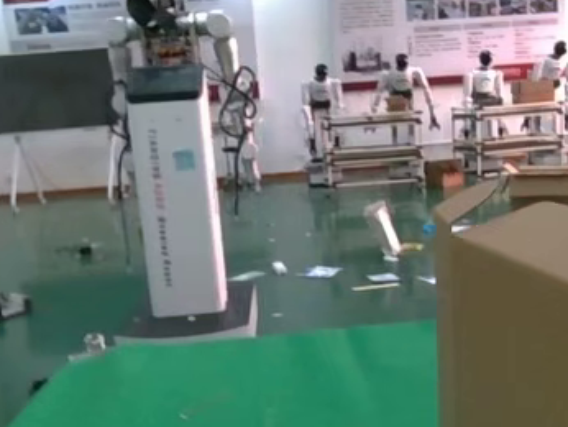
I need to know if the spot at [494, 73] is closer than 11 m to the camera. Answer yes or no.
Yes

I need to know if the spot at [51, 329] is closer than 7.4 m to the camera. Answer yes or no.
Yes

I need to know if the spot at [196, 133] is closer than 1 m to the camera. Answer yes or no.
No

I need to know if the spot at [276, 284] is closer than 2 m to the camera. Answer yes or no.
No

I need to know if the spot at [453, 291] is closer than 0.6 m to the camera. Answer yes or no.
Yes

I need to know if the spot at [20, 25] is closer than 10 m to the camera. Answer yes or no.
Yes

